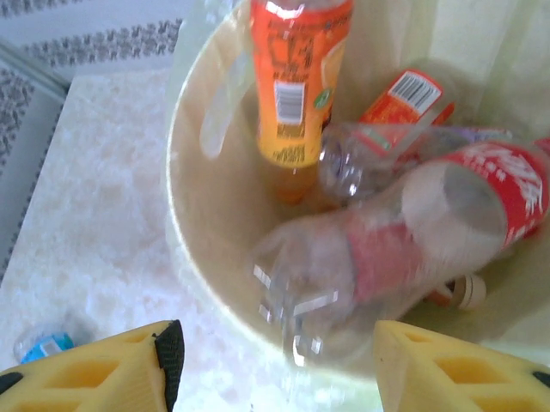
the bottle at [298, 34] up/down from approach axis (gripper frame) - 7.9 cm up.
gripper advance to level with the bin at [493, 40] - 20.4 cm.
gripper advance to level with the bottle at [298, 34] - 14.1 cm.
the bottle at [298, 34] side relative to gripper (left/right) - Right.
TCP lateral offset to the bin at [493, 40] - 16.0 cm to the right.
